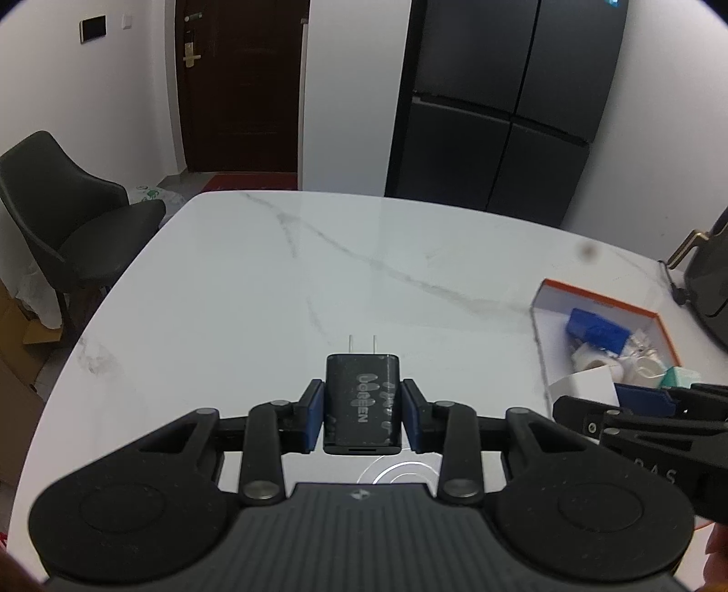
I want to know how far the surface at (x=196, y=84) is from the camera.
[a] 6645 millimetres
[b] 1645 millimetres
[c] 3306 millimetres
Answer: b
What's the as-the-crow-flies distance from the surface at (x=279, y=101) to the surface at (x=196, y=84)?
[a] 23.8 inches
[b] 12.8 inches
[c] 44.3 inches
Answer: a
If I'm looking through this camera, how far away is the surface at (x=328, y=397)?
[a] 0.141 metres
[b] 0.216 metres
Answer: a
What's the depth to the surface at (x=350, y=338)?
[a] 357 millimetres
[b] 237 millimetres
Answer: a
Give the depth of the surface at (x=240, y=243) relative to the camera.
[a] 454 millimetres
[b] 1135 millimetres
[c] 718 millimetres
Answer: a
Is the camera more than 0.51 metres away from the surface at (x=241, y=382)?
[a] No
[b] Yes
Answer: a
